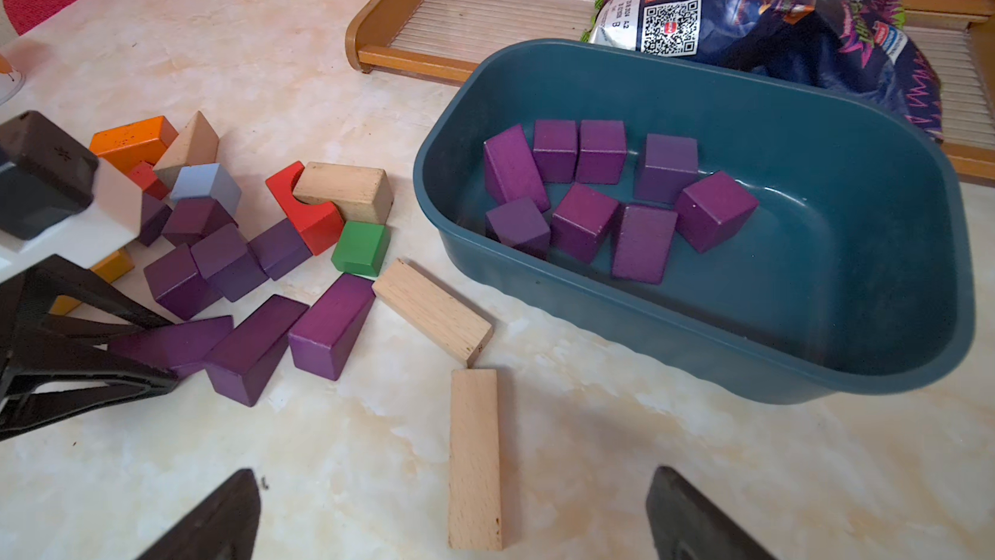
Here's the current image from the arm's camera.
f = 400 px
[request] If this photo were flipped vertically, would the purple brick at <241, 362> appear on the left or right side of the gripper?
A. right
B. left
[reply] B
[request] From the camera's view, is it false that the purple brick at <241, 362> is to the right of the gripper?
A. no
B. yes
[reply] B
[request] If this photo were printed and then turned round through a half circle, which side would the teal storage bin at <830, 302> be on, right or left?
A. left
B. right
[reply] A
